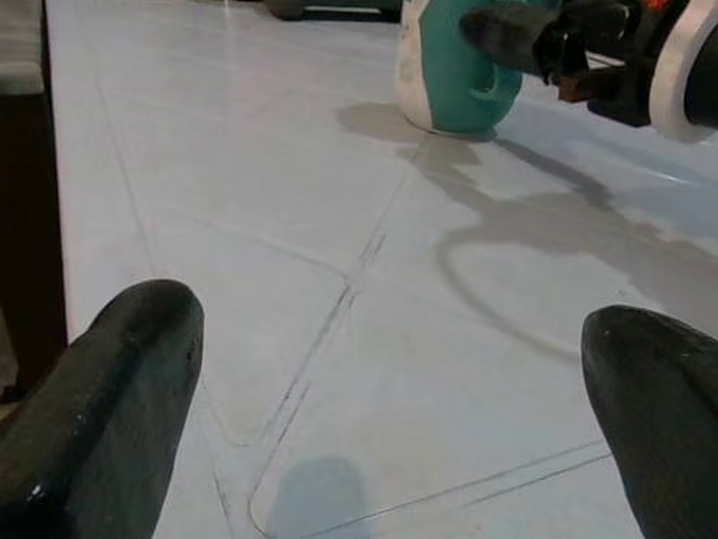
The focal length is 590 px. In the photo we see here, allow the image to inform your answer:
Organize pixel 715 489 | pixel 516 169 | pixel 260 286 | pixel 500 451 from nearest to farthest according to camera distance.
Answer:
pixel 715 489 → pixel 500 451 → pixel 260 286 → pixel 516 169

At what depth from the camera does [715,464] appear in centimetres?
6.7

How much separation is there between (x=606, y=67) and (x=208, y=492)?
9.59 inches

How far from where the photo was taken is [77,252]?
8.56 inches

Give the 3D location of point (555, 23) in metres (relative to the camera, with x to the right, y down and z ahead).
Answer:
(0.090, -0.113, 0.271)

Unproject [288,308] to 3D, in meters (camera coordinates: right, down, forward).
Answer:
(-0.024, 0.013, 0.199)

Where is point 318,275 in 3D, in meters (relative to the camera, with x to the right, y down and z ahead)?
(-0.015, 0.002, 0.219)

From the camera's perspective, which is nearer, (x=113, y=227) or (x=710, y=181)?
(x=113, y=227)

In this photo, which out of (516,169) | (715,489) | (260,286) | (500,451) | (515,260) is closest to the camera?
(715,489)

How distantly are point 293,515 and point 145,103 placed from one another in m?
0.311

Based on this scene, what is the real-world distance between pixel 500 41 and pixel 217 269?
18.5cm

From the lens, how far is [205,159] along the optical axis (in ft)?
0.990

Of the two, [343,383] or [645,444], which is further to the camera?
[343,383]

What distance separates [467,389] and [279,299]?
0.233ft

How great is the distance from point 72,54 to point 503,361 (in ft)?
1.411

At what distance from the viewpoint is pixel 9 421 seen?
0.062m

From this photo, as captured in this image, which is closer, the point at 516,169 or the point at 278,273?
the point at 278,273

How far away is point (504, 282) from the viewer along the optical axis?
0.750 ft

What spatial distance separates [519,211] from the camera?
0.945 feet

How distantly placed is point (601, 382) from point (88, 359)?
7.6 centimetres

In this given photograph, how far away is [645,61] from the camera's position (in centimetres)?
25.3

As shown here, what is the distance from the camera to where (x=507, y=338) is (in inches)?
7.77

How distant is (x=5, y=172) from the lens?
1.419 ft
